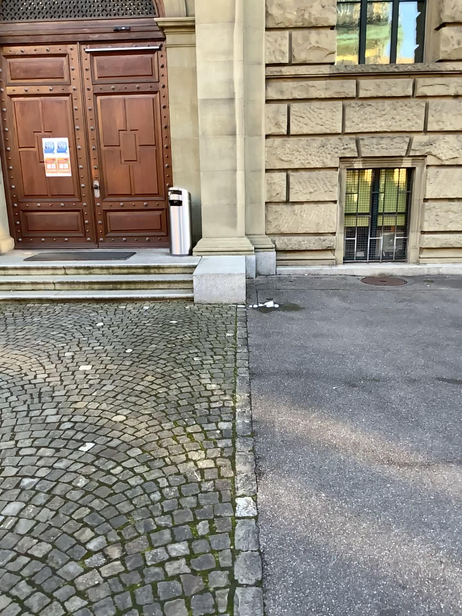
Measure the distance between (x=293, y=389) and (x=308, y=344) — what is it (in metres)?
1.05

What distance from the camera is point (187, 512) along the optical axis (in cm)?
253

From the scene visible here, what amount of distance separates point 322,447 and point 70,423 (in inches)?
66.2

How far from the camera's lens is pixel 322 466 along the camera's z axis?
9.48ft

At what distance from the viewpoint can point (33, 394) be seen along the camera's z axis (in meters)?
3.90

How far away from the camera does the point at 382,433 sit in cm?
326

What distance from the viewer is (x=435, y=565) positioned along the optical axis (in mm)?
2168

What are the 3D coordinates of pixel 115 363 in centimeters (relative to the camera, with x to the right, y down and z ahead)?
(-101, 55, 449)

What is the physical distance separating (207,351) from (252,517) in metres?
2.32

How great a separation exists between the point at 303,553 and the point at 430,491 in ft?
2.76

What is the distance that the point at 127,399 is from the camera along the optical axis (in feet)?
12.5

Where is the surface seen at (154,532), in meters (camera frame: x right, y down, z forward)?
(-0.36, 1.08, 2.40)

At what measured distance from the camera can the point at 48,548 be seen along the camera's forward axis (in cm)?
232

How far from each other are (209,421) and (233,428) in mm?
196

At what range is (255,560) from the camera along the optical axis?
7.28 ft

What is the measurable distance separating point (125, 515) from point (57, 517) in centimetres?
33

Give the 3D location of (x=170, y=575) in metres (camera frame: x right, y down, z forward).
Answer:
(-0.25, 1.15, 2.15)

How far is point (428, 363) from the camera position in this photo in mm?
4387
